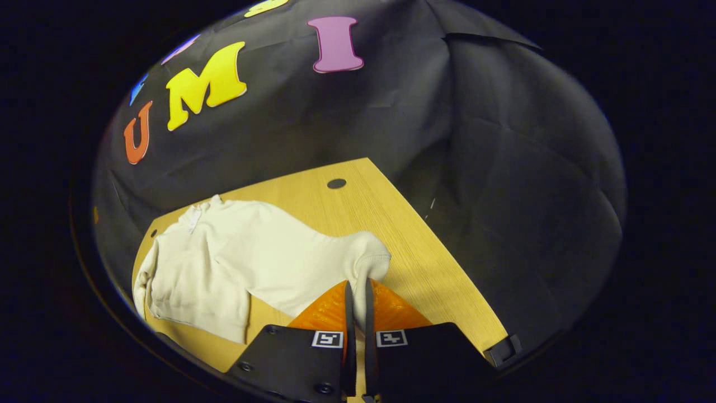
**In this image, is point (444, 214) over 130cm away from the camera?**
no

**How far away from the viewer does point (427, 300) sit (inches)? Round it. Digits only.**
8

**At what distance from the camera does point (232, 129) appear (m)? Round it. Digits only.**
0.42

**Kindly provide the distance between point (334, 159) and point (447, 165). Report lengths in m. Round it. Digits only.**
0.44

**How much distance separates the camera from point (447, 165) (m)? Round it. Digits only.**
0.65

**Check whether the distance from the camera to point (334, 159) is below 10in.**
no

